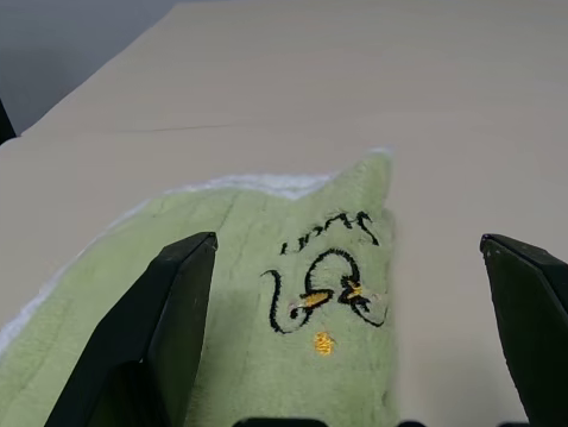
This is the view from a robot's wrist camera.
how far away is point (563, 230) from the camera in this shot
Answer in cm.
23.7 centimeters.
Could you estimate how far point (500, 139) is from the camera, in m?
0.325 meters.
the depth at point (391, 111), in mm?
378 millimeters.
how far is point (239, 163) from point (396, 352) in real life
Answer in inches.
7.3 inches.
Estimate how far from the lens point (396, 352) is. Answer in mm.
186 millimeters.
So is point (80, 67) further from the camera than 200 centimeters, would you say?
No.
